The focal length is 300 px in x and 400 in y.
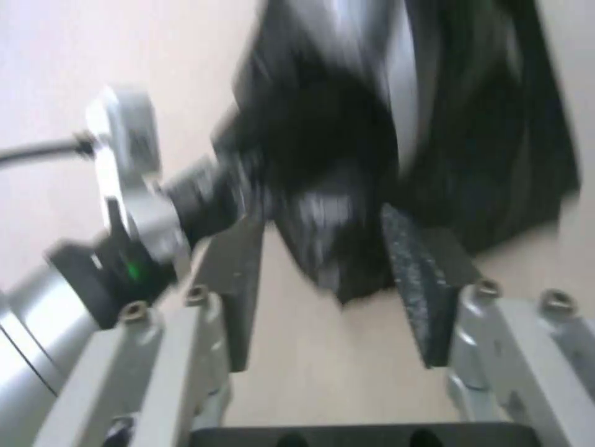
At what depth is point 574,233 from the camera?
1.130 ft

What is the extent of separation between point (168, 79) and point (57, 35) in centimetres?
19.2

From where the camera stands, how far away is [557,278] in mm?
362

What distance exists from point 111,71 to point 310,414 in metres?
0.571

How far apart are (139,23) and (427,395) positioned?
2.022 feet

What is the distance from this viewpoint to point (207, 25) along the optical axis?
0.396 m

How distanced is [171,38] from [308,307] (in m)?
0.366

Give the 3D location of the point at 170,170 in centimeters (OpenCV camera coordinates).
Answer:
(-20.7, -6.4, 48.2)

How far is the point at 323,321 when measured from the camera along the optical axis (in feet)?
1.688

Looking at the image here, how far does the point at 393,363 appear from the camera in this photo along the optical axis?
50.8 centimetres

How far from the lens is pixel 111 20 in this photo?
0.416 m

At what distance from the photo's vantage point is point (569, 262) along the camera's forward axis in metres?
0.354

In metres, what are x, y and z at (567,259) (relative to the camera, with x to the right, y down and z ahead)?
(0.317, 0.032, 0.354)

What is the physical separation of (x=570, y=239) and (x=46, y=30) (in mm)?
746

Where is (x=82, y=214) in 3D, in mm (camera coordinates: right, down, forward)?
(-408, -13, 560)

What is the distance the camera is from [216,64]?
408 millimetres

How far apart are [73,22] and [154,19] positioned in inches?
5.42

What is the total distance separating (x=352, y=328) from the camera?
1.665 ft
